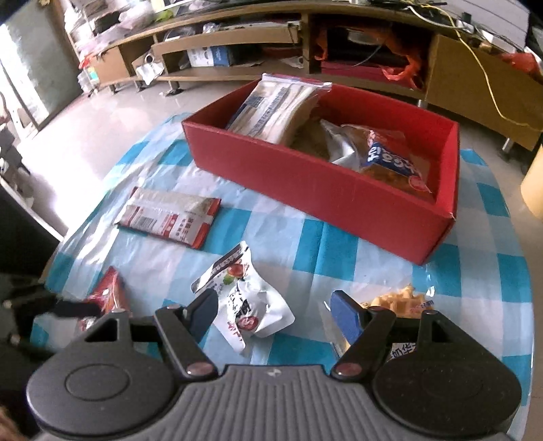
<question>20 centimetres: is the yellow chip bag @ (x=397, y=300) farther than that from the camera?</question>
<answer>Nope.</answer>
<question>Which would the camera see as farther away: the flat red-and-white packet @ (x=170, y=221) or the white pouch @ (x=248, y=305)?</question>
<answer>The flat red-and-white packet.</answer>
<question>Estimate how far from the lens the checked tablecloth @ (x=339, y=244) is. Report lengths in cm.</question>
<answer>22.8 centimetres.</answer>
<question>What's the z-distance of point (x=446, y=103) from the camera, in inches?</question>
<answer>21.7 inches.</answer>
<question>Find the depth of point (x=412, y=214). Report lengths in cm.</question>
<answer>16.5 centimetres.</answer>
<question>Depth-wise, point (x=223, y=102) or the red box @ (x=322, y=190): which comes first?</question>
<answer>The red box @ (x=322, y=190).</answer>
